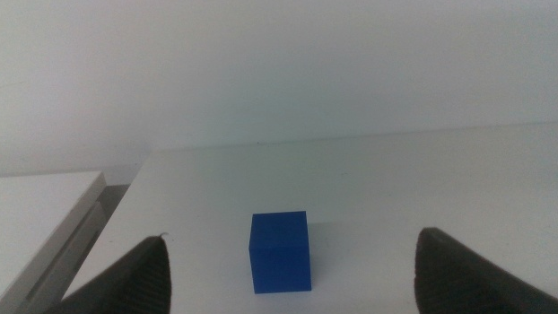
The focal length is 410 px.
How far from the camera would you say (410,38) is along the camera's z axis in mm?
568

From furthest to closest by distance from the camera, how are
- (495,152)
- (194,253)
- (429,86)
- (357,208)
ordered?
(429,86) > (495,152) > (357,208) > (194,253)

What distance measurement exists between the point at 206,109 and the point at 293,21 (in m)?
0.180

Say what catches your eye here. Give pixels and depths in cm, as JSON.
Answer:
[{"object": "blue cube", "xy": [281, 252], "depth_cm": 33.7}]

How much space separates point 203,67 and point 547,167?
47.1 centimetres

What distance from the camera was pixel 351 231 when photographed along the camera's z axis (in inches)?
16.85

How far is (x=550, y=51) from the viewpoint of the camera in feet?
1.896

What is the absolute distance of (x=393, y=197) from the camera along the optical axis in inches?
18.84

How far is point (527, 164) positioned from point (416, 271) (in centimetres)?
49.0

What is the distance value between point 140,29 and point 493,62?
0.498 meters

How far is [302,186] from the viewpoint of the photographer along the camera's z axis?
1.698ft

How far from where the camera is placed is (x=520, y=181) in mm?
488

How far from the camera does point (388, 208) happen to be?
459 millimetres

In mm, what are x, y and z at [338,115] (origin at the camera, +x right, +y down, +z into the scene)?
(91, -63, 618)

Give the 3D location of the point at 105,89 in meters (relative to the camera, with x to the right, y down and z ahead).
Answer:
(-0.253, -0.099, 0.595)

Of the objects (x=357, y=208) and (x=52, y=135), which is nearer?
(x=357, y=208)

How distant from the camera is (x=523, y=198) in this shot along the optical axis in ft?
1.493

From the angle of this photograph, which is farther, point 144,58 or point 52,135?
point 52,135
